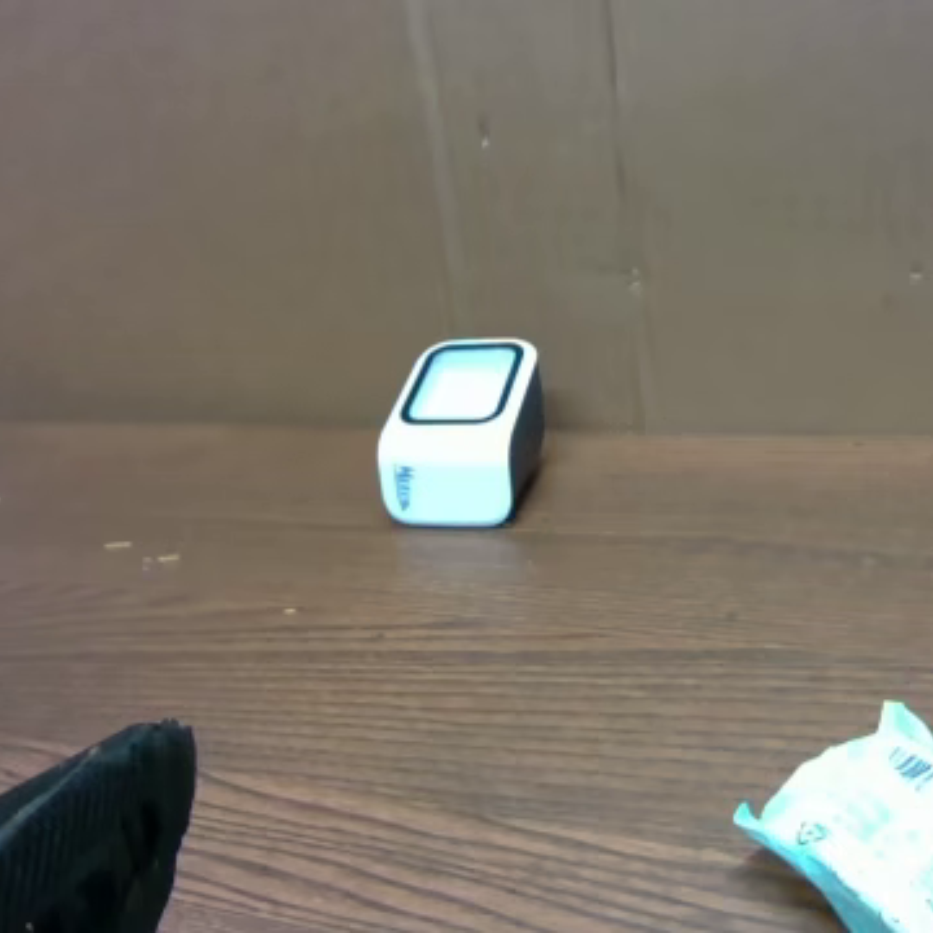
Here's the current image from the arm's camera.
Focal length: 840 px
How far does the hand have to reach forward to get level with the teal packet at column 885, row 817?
approximately 12.7 centimeters
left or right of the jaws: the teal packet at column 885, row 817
right
